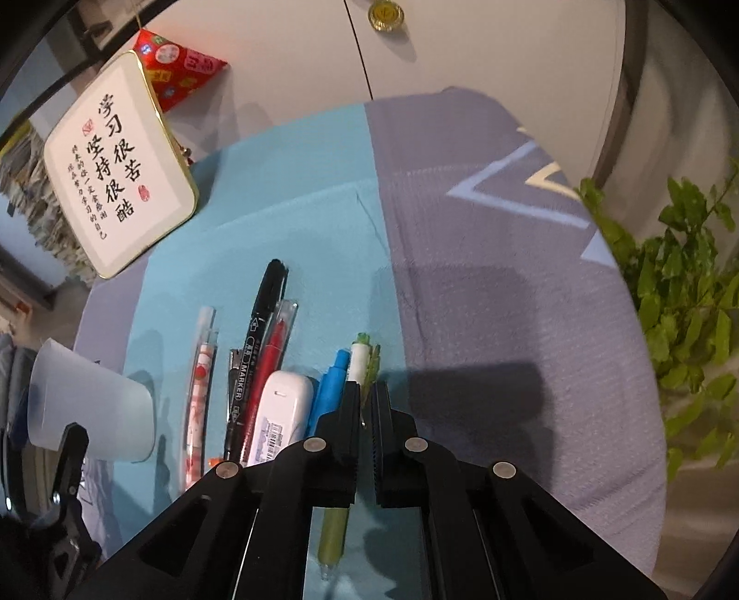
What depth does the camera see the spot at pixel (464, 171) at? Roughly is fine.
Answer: Roughly 0.19 meters
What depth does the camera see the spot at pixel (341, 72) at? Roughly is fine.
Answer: Roughly 0.36 meters
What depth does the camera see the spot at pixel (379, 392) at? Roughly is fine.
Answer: Roughly 0.11 meters
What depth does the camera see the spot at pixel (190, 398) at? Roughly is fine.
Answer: Roughly 0.16 meters
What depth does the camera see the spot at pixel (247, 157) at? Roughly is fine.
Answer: Roughly 0.28 meters
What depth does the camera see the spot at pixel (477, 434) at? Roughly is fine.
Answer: Roughly 0.12 meters
